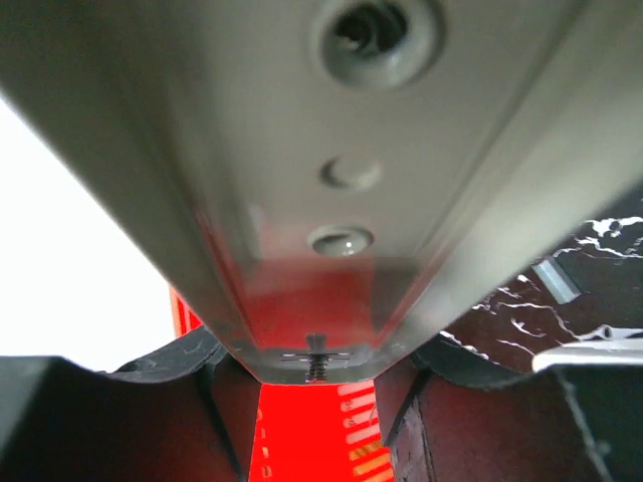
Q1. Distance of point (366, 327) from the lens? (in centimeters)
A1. 8.4 cm

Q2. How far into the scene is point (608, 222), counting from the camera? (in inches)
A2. 9.2 in

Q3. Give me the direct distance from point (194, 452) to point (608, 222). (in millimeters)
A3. 260 mm

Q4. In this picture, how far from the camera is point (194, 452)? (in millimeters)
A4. 64 mm

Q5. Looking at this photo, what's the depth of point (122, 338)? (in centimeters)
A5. 57.7 cm

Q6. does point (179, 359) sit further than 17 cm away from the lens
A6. no

